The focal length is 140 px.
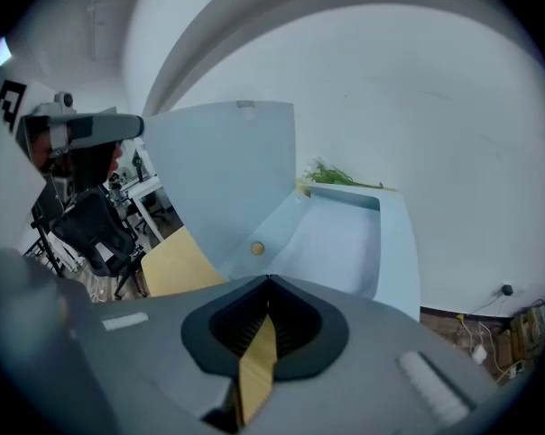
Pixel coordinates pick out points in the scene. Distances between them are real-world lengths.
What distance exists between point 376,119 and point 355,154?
12.8 cm

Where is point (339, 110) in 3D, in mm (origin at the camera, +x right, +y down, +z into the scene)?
(211, -332, 331)

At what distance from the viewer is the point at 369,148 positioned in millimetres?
346

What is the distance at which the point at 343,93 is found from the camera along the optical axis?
292mm

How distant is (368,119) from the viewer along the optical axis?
0.982ft

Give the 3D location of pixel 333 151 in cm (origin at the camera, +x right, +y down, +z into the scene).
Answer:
(21.2, -22.7, 42.2)

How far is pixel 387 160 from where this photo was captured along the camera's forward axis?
0.332 metres

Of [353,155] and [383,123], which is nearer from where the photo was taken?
[383,123]

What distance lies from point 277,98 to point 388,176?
0.478 meters

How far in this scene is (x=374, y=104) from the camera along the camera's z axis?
0.262 m

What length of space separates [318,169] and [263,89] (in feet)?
1.283

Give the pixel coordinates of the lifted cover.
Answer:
(223,177)

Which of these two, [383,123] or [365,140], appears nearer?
[383,123]

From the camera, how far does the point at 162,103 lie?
2.749ft

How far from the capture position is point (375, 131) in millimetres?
307

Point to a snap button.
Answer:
(255,249)

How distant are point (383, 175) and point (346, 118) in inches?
8.53

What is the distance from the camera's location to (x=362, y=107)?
289 mm
